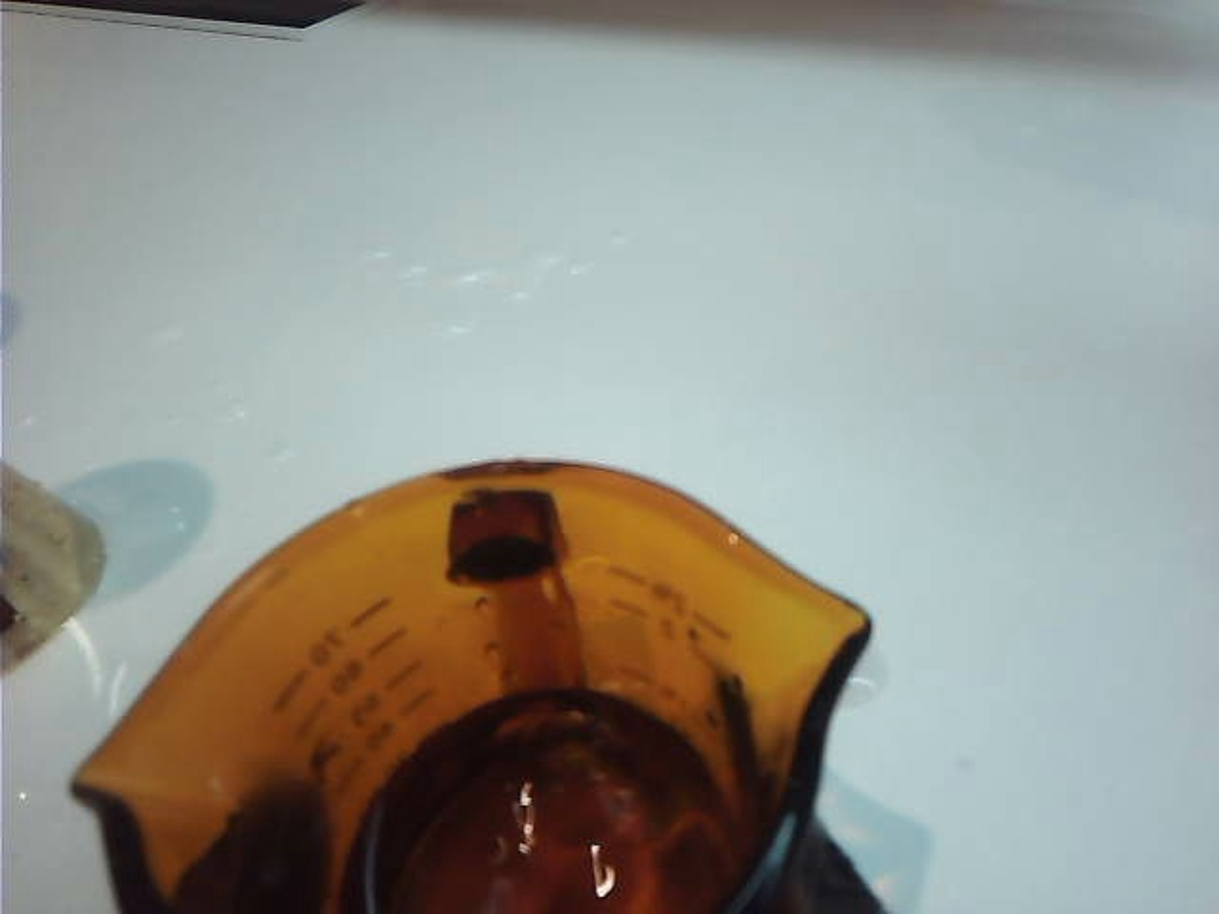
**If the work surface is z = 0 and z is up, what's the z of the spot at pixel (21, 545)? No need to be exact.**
16 millimetres

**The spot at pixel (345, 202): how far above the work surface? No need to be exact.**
0 millimetres

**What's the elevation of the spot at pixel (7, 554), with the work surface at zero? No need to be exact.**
17 millimetres

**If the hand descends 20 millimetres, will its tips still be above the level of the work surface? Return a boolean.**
True

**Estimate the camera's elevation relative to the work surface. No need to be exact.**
126 millimetres

